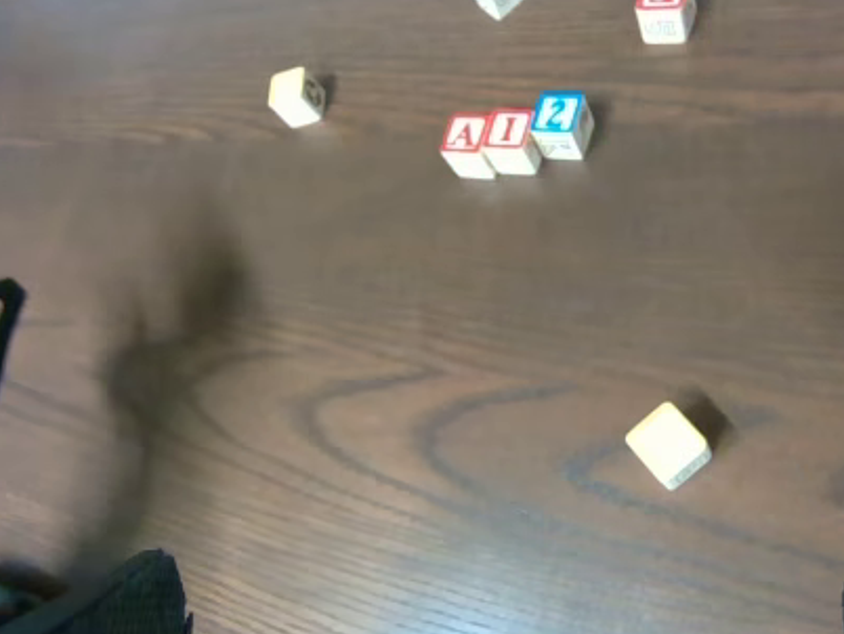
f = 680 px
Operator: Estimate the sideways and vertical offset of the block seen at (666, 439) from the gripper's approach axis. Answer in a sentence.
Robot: It's 0.079 m right and 0.108 m down in the gripper's frame.
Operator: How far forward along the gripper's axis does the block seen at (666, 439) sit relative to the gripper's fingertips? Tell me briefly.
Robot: 0.217 m.
